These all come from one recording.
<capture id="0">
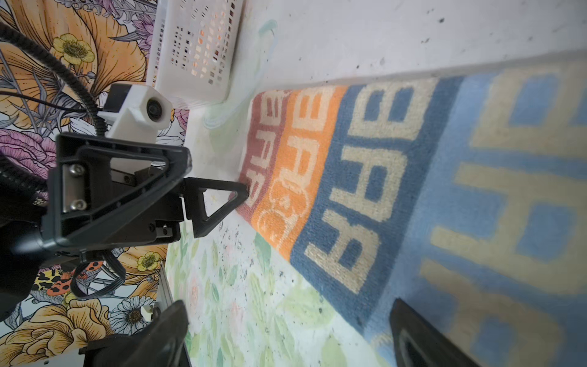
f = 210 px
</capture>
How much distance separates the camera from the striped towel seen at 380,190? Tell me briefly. The striped towel seen at 380,190 sits about 11.2 centimeters away.
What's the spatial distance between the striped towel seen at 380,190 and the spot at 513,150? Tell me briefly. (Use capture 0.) Around 5.0 centimeters.
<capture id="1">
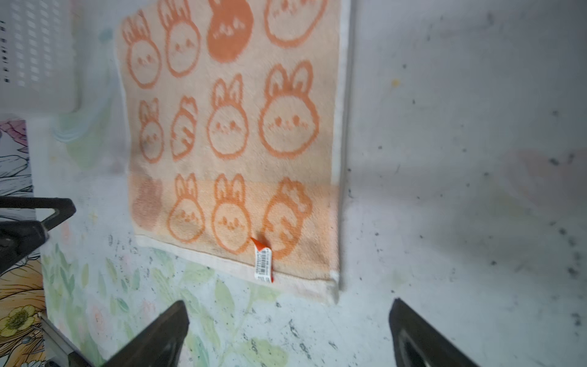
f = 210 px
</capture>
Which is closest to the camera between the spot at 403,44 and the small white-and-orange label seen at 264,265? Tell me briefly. The spot at 403,44 is the nearer one.
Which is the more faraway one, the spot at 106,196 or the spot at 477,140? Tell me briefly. Probably the spot at 106,196.
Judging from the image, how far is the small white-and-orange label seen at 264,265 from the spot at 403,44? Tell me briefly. That's roughly 17.5 centimeters.
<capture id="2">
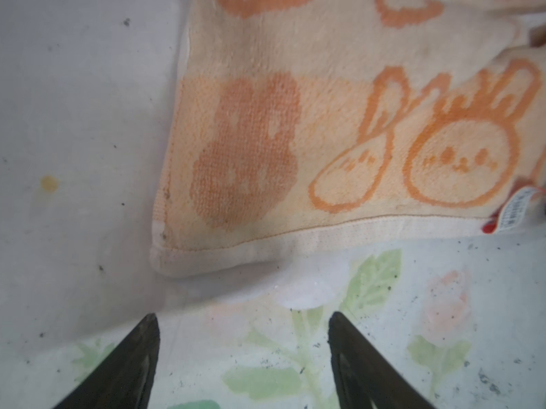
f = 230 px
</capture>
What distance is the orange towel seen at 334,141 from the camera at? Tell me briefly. The orange towel seen at 334,141 sits about 10.5 centimeters away.
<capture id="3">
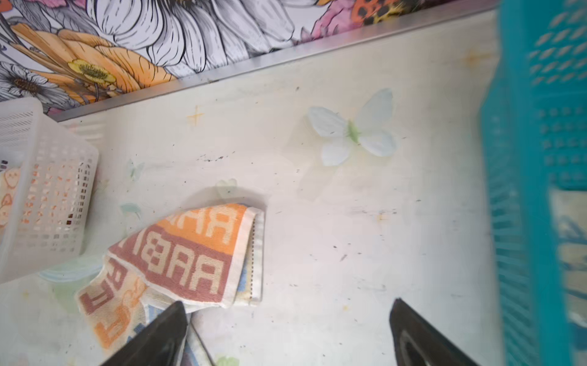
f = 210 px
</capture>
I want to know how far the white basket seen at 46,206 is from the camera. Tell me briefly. The depth is 29.3 centimeters.
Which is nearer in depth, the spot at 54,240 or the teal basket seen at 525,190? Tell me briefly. The teal basket seen at 525,190 is the nearer one.
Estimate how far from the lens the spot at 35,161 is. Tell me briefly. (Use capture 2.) About 8.0 centimeters.
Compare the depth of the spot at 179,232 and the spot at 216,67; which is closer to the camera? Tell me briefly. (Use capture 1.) Should be the spot at 216,67.
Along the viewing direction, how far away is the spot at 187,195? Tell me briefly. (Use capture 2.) Maybe 9.6 centimeters.
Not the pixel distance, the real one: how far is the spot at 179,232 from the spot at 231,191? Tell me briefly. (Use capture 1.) The distance is about 9.1 centimeters.
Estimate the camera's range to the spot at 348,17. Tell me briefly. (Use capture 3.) It's about 30.1 centimeters away.
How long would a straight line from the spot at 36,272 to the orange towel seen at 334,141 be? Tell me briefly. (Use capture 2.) I get 13.7 centimeters.
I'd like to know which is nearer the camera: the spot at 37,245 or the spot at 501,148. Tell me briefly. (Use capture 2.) It's the spot at 37,245.
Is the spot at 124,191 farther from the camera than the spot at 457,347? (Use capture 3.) yes
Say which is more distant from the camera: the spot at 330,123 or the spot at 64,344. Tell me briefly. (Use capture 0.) Looks like the spot at 64,344.
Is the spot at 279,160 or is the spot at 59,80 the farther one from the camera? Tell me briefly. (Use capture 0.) The spot at 59,80 is deeper.
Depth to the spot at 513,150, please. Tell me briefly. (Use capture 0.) Close to 7.5 centimeters.
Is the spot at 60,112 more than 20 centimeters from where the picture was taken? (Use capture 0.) yes
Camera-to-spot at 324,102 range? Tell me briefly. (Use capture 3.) The camera is 28.4 centimeters from the spot at 324,102.
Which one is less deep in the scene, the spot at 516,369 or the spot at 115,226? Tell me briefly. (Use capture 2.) It looks like the spot at 115,226 is nearer.
